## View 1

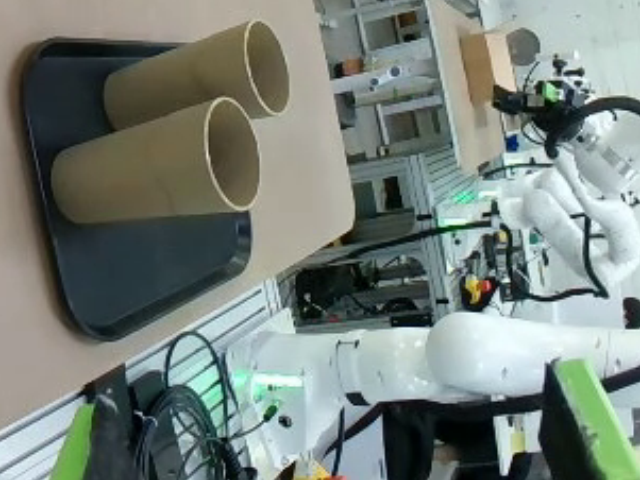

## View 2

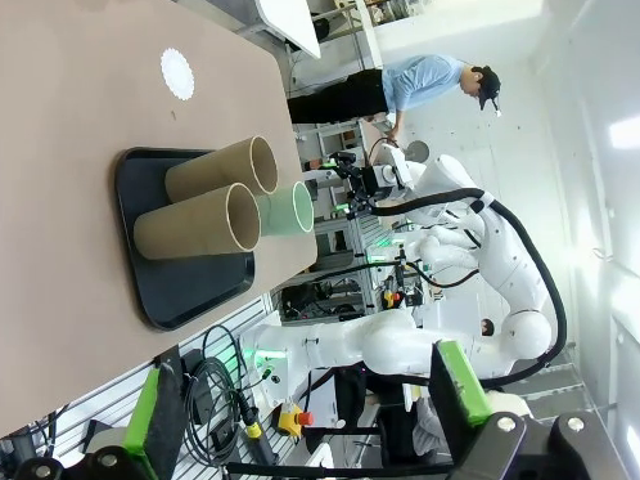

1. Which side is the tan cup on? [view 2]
left
